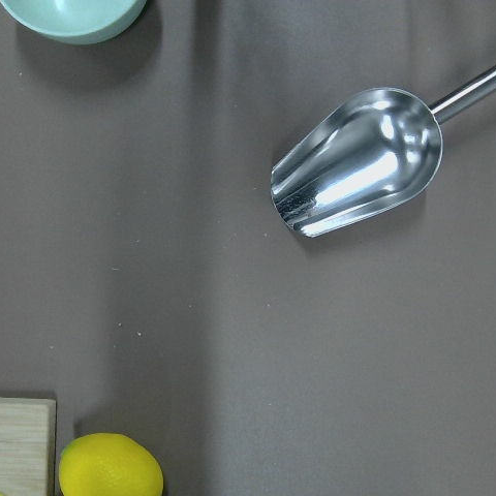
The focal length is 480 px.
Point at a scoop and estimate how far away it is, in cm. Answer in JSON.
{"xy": [371, 155], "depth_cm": 40.7}
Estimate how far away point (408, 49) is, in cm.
43.6
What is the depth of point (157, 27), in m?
0.441
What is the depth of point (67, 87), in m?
0.439
